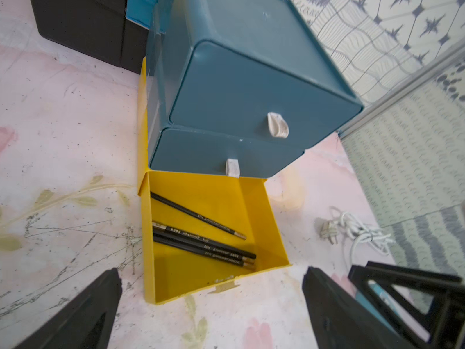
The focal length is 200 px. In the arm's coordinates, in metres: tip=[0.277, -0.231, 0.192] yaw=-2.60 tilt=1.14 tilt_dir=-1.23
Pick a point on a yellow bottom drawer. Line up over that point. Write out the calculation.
Yellow bottom drawer: at (209, 194)
Going straight down, the gripper lands at: (161, 300)
Offset right in the image ≈ 0.071 m
Offset up in the image ≈ 0.150 m
Image right, in the arm's axes = (cos(yaw), sin(yaw)) = (cos(-2.60), sin(-2.60)) = (-0.857, -0.516)
Image up, in the arm's axes = (-sin(yaw), cos(yaw)) = (0.516, -0.857)
Move = offset right * image right + offset up * image up = 0.071 * (-0.857, -0.516) + 0.150 * (0.516, -0.857) = (0.017, -0.165) m
Target = tip + move = (0.277, -0.231) + (0.017, -0.165) = (0.294, -0.396) m
Length of the move = sqrt(0.017^2 + (-0.165)^2) = 0.166 m
Lined up already (within 0.02 m)? 0.166 >= 0.02, so no
